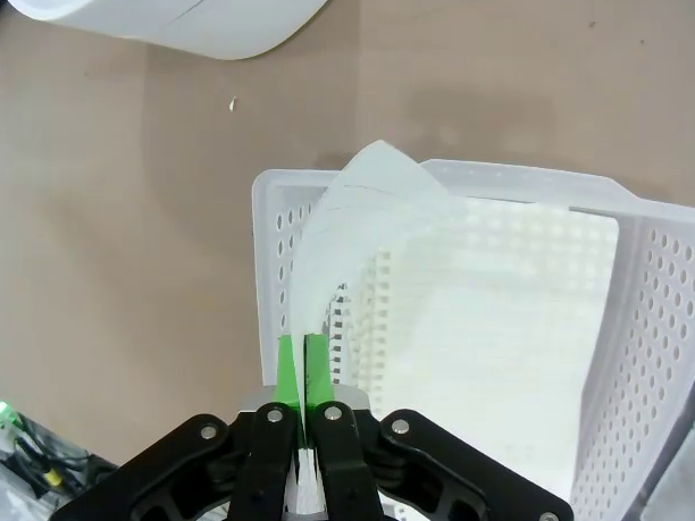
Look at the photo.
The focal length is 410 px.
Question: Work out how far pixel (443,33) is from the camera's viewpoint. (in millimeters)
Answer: 194 mm

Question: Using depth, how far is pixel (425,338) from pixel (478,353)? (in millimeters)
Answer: 34 mm

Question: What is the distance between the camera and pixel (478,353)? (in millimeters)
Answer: 235 mm

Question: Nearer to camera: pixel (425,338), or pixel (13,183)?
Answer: pixel (425,338)

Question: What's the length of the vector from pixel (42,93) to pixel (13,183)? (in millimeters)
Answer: 94 mm

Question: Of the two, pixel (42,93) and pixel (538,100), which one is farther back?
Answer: pixel (42,93)

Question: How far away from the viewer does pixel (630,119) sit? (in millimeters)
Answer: 183 mm

